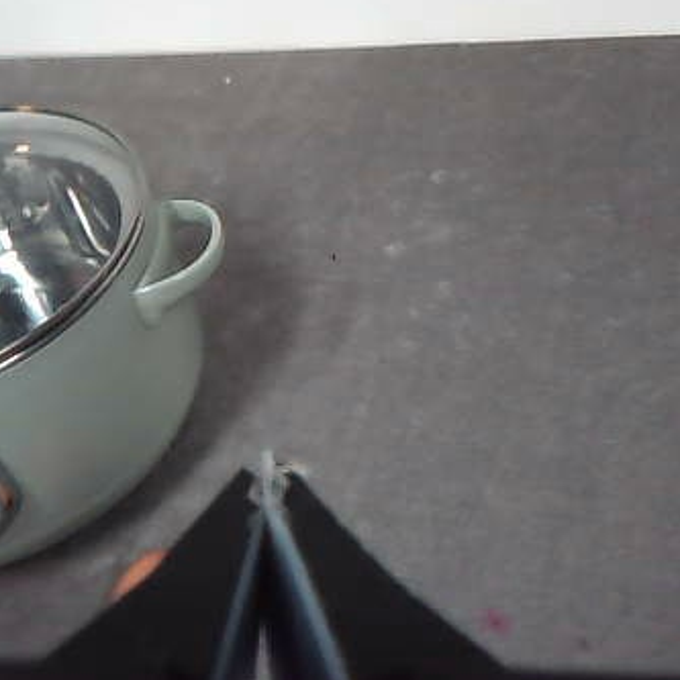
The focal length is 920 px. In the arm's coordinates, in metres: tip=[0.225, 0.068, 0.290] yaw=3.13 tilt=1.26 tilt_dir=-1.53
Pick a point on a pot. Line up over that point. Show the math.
Pot: at (25, 407)
Going straight down, the gripper lands: below the picture
Offset right in the picture ≈ -0.131 m
Offset up in the picture ≈ 0.192 m
Picture right, in the arm's axes = (cos(yaw), sin(yaw)) = (cos(3.13), sin(3.13)) = (-1.000, 0.012)
Picture up, in the arm's axes = (-sin(yaw), cos(yaw)) = (-0.012, -1.000)
Move = offset right × picture right + offset up × picture up = -0.131 × (-1.000, 0.012) + 0.192 × (-0.012, -1.000) = (0.129, -0.194) m
New position = tip + move = (0.225, 0.068) + (0.129, -0.194) = (0.354, -0.126) m
Distance to move = √(0.129² + (-0.194)²) = 0.233 m
Lined up before the move (within 0.02 m)? 0.233 ≥ 0.02, so no
